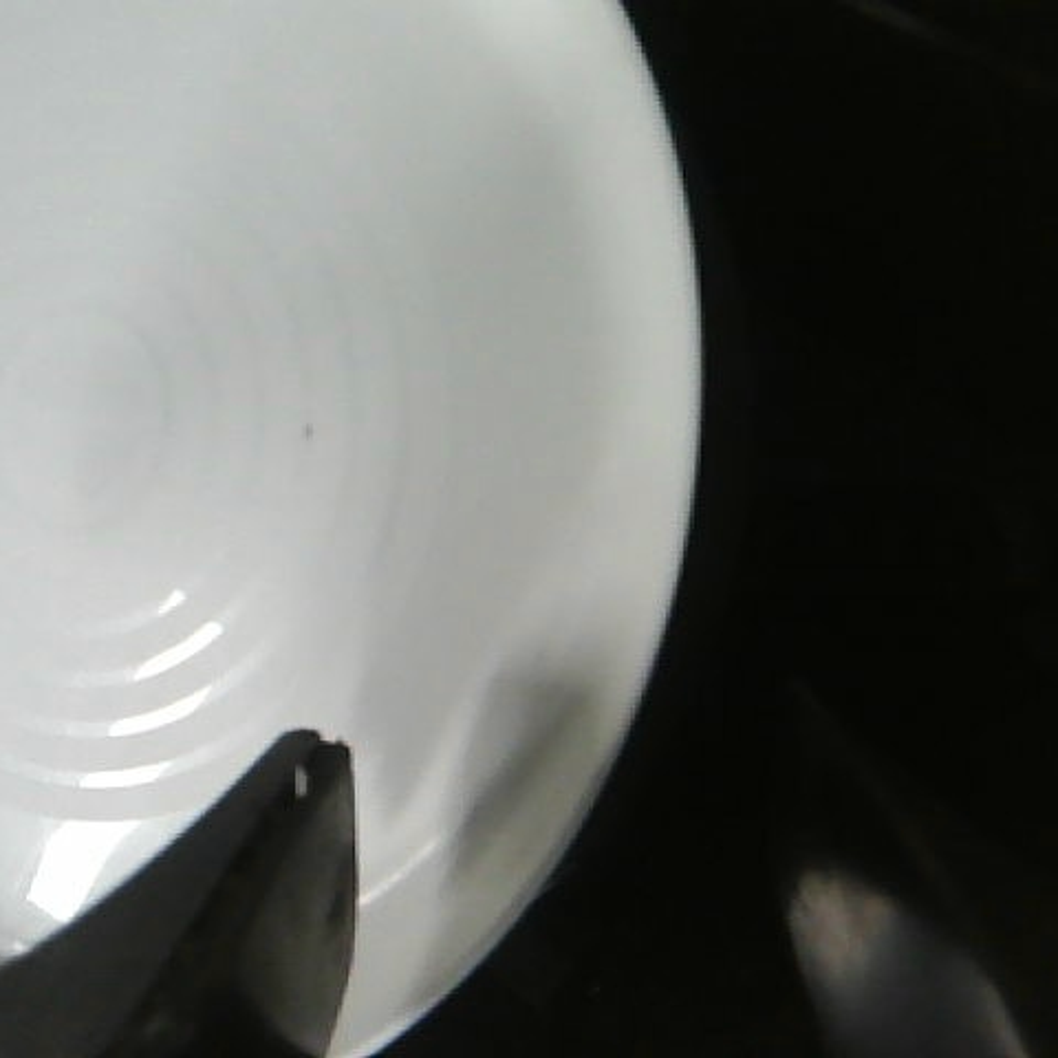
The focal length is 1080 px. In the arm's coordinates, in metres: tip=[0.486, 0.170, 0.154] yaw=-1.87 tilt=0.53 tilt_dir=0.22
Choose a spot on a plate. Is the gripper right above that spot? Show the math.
Plate: pixel (270, 320)
Going straight down, the gripper lands at: (574, 796)
Offset right in the image: about -0.043 m
Offset up in the image: about 0.060 m
Image right, in the arm's axes = (cos(yaw), sin(yaw)) = (cos(-1.87), sin(-1.87)) = (-0.295, -0.956)
Image up, in the arm's axes = (-sin(yaw), cos(yaw)) = (0.956, -0.295)
Move = offset right * image right + offset up * image up = -0.043 * (-0.295, -0.956) + 0.060 * (0.956, -0.295) = (0.070, 0.023) m
Goal = tip + move = (0.486, 0.170) + (0.070, 0.023) = (0.556, 0.193) m
Length of the move = sqrt(0.070^2 + 0.023^2) = 0.074 m
Lined up (within 0.02 m)? 0.074 >= 0.02, so no
